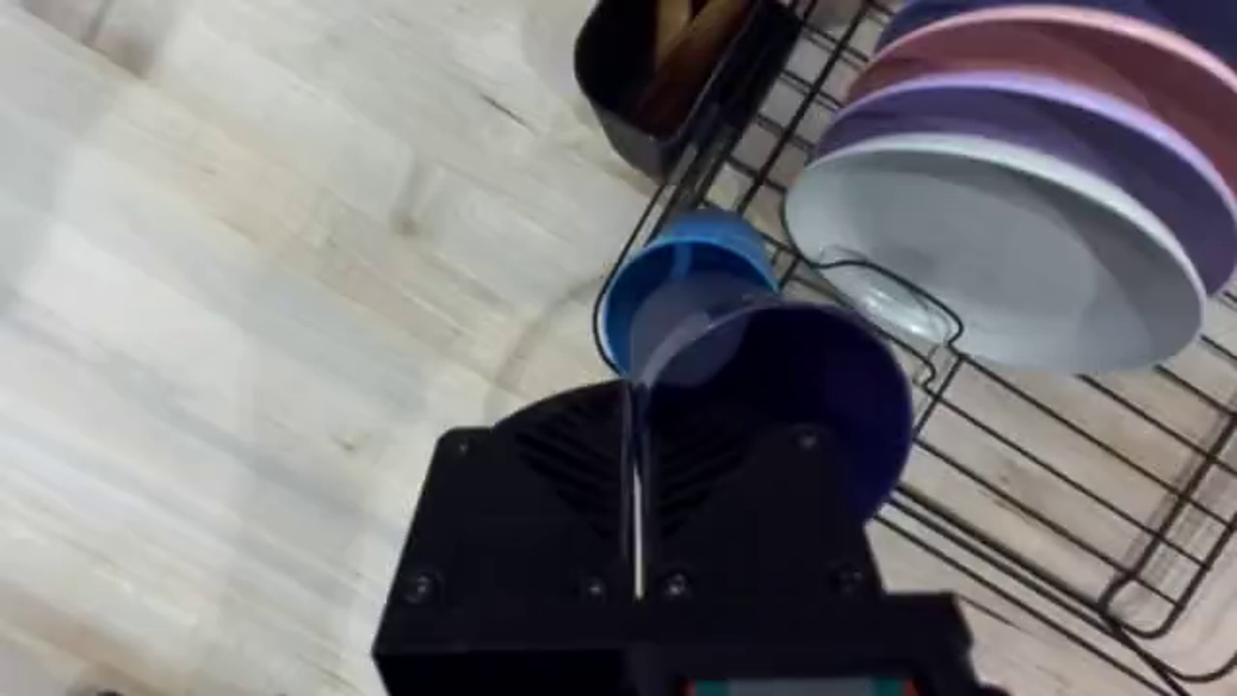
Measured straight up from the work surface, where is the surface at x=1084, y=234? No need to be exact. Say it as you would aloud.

twelve centimetres

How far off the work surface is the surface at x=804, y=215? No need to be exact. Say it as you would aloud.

five centimetres

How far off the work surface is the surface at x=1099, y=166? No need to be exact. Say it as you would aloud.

seventeen centimetres

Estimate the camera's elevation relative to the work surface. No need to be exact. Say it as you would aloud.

forty-one centimetres

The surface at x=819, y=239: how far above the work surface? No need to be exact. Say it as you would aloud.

three centimetres

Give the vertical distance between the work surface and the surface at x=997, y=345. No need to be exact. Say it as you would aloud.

four centimetres

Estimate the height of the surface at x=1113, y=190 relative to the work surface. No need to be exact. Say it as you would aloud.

seventeen centimetres

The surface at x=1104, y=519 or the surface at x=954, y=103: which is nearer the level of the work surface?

the surface at x=1104, y=519

